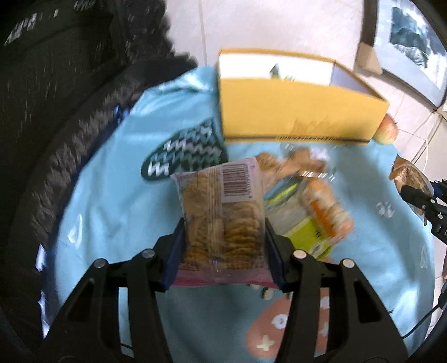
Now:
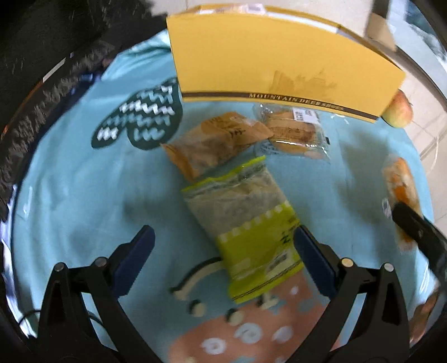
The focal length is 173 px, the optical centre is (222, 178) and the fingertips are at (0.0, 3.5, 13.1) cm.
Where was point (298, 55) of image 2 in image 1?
[311, 106]
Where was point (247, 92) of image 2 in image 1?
[274, 135]
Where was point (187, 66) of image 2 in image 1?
[232, 116]
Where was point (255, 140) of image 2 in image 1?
[288, 174]
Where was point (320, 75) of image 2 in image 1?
[326, 120]
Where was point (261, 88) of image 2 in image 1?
[285, 131]
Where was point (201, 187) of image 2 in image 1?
[261, 207]
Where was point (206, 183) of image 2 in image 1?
[264, 204]
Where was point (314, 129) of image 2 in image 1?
[325, 163]
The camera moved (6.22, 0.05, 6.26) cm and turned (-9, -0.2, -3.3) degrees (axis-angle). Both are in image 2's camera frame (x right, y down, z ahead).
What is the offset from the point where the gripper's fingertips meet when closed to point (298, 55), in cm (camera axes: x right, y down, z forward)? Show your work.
In image 1: (311, 106)
Lens distortion: too large to triangulate
Estimated depth: about 13.8 cm
Right of the camera: about 8.2 cm
Down from the camera: about -13.3 cm
From the fingertips = (right, down, depth) - fingertips = (8.2, -13.3, 13.8) - (0.0, 3.5, 13.1) = (8.2, -16.8, 0.7) cm
Is that point where the fingertips would close? no
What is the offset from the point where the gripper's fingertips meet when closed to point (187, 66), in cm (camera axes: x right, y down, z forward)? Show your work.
In image 1: (232, 116)
Lens distortion: too large to triangulate
Estimated depth: about 16.6 cm
Right of the camera: about -4.1 cm
Down from the camera: about -12.9 cm
From the fingertips = (right, down, depth) - fingertips = (-4.1, -12.9, 16.6) - (0.0, 3.5, 13.1) = (-4.1, -16.4, 3.5) cm
Is that point where the fingertips would close? no
